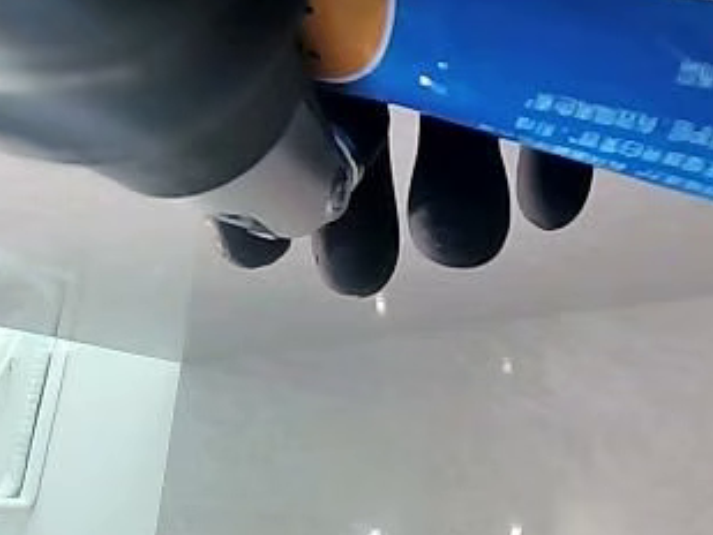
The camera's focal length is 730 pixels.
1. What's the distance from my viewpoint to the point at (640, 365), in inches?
53.5 inches, roughly.
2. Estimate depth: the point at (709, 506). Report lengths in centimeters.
Approximately 126.2 centimeters.
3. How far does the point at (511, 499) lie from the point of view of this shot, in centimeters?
Its depth is about 143.1 centimeters.
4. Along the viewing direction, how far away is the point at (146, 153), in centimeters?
Estimated at 8.0 centimeters.
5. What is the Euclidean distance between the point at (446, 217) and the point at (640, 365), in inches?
Estimated: 53.6 inches.
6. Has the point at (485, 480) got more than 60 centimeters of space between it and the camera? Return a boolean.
True
